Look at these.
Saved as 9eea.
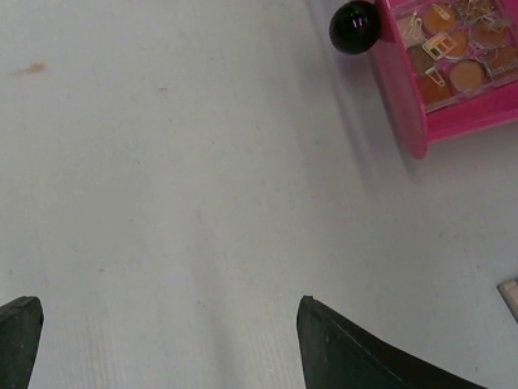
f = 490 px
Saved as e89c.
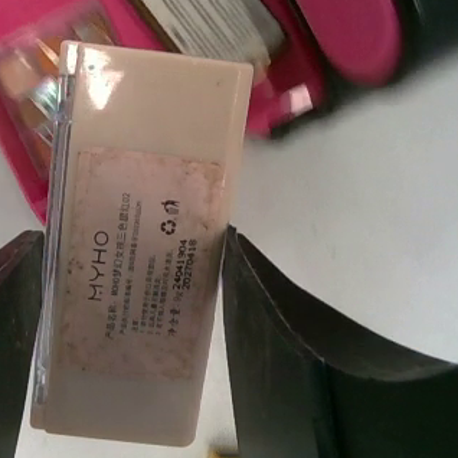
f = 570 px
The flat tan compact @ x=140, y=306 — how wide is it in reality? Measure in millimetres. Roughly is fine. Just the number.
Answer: 42
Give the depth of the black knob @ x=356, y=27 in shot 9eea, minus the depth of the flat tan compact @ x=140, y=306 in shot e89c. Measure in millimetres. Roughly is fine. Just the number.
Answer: 148
